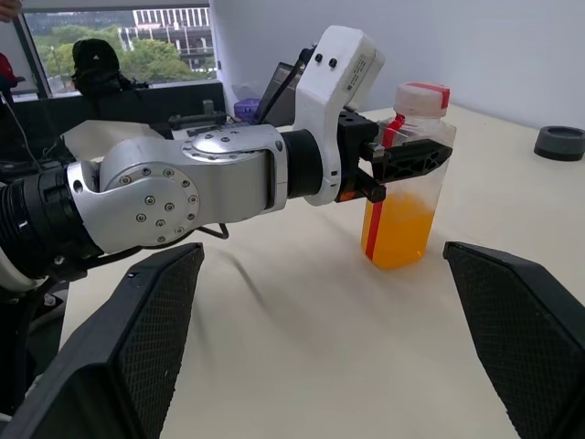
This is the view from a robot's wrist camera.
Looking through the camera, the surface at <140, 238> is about 8 inches away.
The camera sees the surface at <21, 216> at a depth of 8 inches.
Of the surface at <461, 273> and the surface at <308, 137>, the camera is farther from the surface at <308, 137>.
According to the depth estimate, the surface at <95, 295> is 13 inches from the camera.
